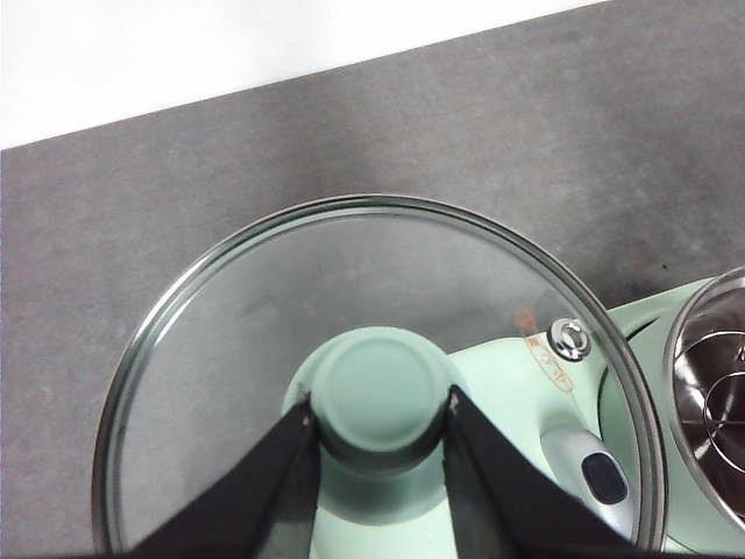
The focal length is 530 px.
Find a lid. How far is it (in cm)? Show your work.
Pixel: (247, 305)
Edges: (116, 374), (638, 369)
Span in the image = sqrt((638 - 116)**2 + (374 - 369)**2) = 522 px
Actual span ~ 15.6 cm
Depth = focal length * actual span / span in the image = 530 * 15.6 / 522 = 15.8 cm
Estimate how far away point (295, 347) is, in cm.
18.3
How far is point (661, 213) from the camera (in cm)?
45.9
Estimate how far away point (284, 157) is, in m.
0.478
